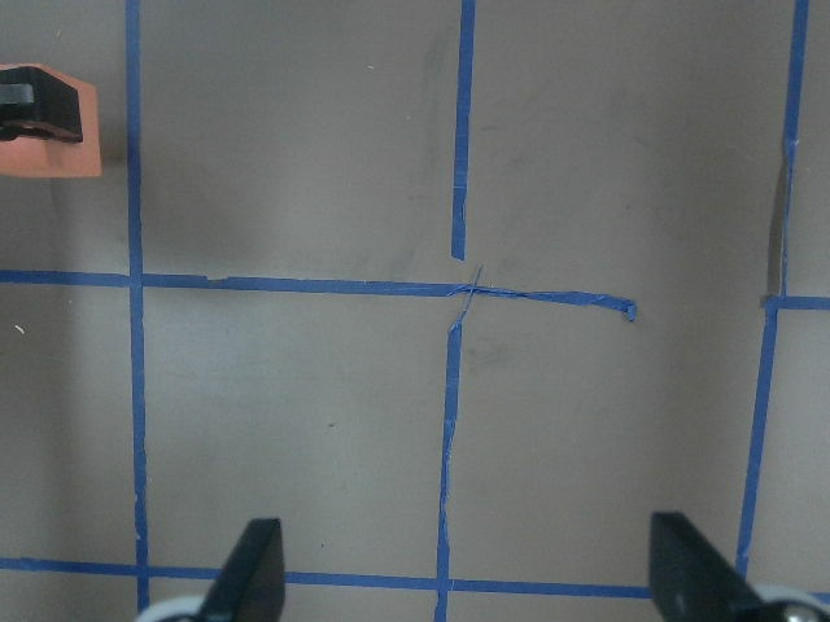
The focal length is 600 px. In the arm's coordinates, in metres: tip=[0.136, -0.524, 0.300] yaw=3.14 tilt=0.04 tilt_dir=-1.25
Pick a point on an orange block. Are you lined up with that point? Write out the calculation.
Orange block: pixel (27, 156)
Where the gripper would land: (442, 364)
Error right in the image ~ -0.263 m
Error up in the image ~ 0.151 m
Image right, in the arm's axes = (cos(yaw), sin(yaw)) = (cos(3.14), sin(3.14)) = (-1.000, 0.002)
Image up, in the arm's axes = (-sin(yaw), cos(yaw)) = (-0.002, -1.000)
Move = error right * image right + error up * image up = -0.263 * (-1.000, 0.002) + 0.151 * (-0.002, -1.000) = (0.263, -0.152) m
Goal = tip + move = (0.136, -0.524) + (0.263, -0.152) = (0.399, -0.676) m
Length of the move = sqrt(0.263**2 + (-0.152)**2) = 0.304 m
Lined up (within 0.02 m)? 0.304 >= 0.02, so no
